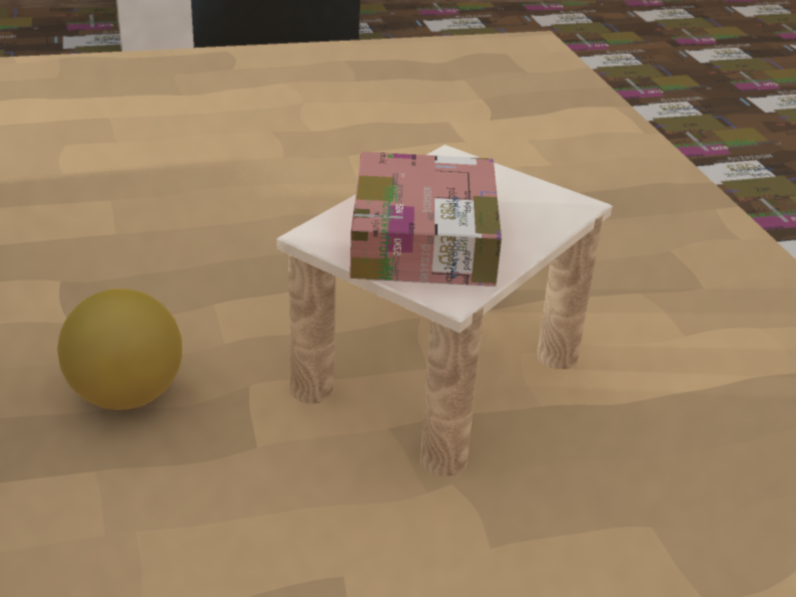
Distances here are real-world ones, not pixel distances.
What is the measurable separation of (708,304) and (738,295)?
2.8 centimetres

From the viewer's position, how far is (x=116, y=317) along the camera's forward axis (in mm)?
564

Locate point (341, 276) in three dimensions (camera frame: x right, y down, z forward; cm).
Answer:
(-2.8, -1.1, 54.2)

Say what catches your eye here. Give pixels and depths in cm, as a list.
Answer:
- box (426, 220): 52.5 cm

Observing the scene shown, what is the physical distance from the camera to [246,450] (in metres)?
0.577

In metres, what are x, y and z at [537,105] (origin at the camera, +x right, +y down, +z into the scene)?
(0.128, -0.176, 0.984)

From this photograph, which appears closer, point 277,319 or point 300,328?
point 300,328

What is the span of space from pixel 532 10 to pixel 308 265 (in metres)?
2.680

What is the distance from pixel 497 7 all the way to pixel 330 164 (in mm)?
2363

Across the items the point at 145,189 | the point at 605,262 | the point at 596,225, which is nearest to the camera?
the point at 596,225

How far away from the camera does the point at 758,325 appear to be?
700mm

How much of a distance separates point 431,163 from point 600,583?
0.761 feet

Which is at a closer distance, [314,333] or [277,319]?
[314,333]

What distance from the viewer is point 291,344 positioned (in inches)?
23.57

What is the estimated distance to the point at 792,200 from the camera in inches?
85.29

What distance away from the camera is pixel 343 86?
1.002 metres

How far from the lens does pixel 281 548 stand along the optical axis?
52.0 cm

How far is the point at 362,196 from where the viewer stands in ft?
1.778
